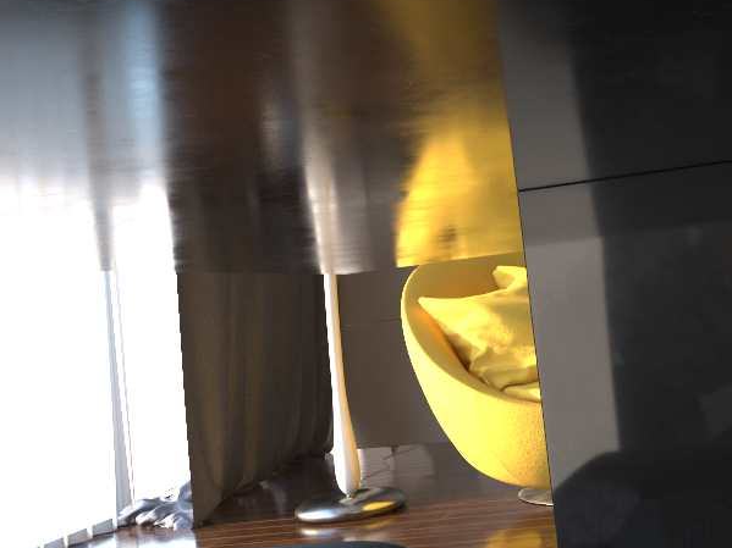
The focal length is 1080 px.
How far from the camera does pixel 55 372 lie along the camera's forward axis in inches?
167

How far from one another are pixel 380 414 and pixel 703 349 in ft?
18.8

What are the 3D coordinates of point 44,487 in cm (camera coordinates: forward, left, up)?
(419, 111, -75)

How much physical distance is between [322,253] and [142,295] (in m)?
4.12

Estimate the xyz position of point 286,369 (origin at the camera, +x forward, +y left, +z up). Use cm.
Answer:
(555, 38, -46)

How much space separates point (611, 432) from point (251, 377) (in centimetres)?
471

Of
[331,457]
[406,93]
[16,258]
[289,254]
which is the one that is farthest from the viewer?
[331,457]

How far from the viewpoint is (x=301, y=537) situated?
3776mm

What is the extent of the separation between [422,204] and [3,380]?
3640 mm

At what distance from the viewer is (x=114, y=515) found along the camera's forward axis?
14.8 feet

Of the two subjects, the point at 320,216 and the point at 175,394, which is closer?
the point at 320,216

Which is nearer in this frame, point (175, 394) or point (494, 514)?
point (494, 514)

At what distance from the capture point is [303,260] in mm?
963

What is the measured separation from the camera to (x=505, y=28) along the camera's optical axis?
0.82ft

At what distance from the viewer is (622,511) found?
567 mm

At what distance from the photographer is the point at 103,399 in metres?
4.52

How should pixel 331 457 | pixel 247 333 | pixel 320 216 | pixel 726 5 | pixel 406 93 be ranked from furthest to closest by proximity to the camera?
pixel 331 457 → pixel 247 333 → pixel 320 216 → pixel 406 93 → pixel 726 5

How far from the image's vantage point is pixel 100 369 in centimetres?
453

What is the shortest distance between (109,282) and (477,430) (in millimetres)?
1912

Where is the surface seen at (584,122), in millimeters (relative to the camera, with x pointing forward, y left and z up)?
(387, -79, 55)

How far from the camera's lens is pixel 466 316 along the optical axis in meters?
3.73

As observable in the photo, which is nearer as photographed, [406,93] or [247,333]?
[406,93]

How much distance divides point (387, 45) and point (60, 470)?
4.17 m
